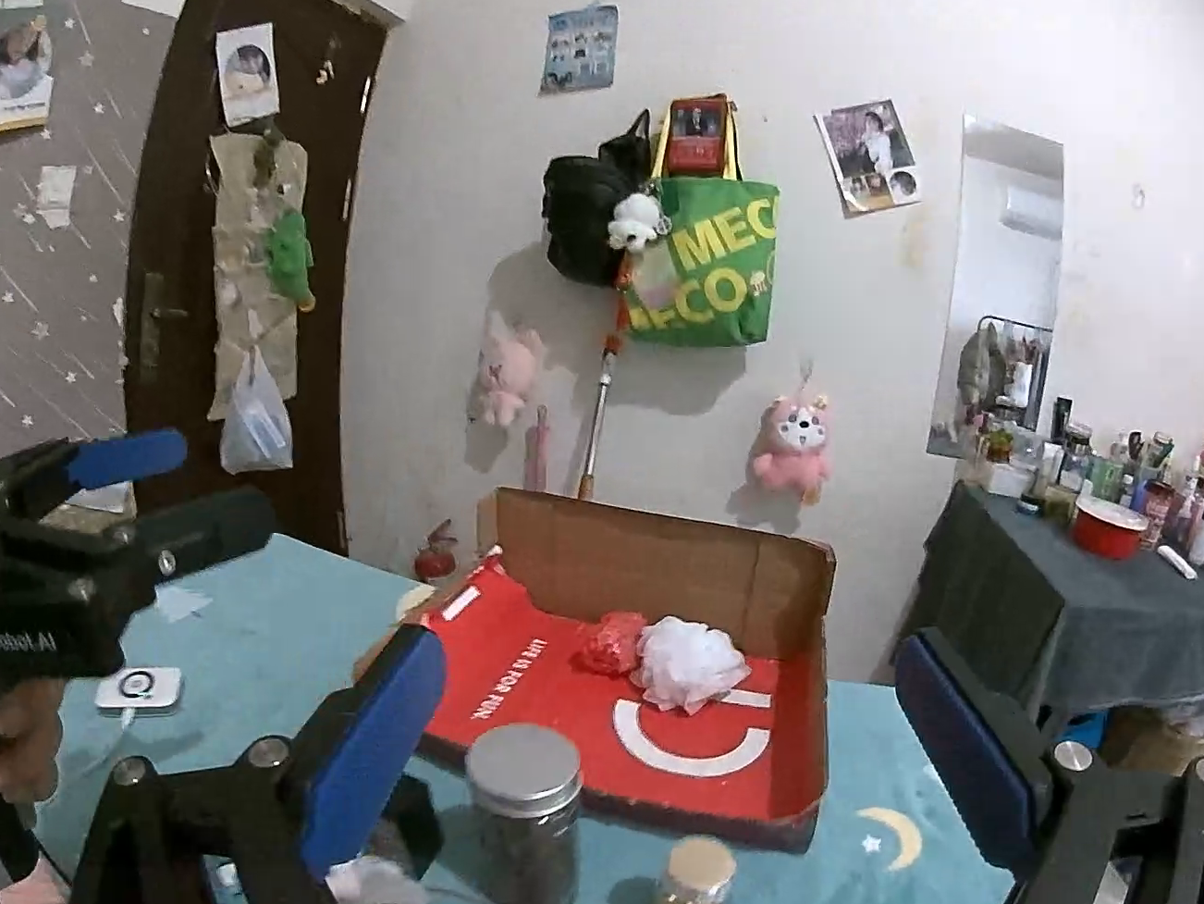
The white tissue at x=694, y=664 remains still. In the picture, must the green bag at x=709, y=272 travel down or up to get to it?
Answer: down
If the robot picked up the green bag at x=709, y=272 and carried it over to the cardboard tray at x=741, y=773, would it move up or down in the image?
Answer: down
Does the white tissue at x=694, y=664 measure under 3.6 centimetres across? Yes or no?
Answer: no
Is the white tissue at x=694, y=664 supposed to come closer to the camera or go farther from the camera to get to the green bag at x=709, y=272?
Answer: farther
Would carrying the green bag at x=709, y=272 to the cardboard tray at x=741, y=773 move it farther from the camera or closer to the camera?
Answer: closer
